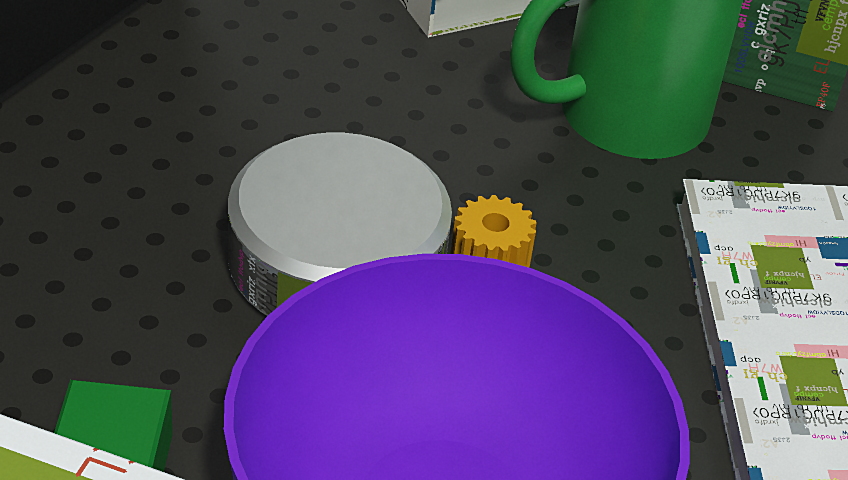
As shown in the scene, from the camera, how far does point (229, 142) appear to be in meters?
0.678

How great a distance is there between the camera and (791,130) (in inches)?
28.18

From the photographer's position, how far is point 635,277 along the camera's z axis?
25.11 inches

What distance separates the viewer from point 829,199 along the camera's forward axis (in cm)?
66.0

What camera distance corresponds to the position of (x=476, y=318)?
57.2 cm

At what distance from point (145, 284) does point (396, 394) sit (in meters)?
0.113

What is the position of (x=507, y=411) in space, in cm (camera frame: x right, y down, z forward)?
(3.0, 6.1, 56.9)

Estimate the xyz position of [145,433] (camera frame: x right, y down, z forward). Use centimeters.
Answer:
(-9.2, 6.4, 52.6)

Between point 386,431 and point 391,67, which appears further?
point 391,67

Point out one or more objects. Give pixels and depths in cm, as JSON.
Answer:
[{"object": "gear", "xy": [494, 231], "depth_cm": 63.8}]

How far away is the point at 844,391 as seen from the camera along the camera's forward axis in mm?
582

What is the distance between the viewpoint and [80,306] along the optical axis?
60.1 centimetres

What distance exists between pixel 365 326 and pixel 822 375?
0.555 ft

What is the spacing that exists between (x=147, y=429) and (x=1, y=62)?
199 mm

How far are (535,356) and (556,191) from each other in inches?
4.78

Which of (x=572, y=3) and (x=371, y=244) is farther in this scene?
(x=572, y=3)

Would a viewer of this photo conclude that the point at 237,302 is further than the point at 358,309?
Yes

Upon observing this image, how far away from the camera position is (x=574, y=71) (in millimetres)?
691
